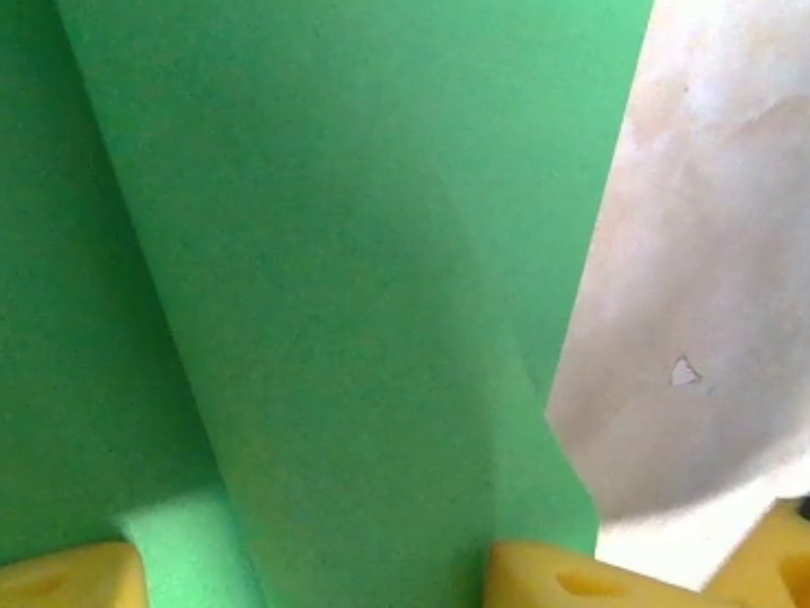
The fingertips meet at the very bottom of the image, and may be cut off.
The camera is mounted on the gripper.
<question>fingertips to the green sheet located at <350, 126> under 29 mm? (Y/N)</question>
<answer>N</answer>
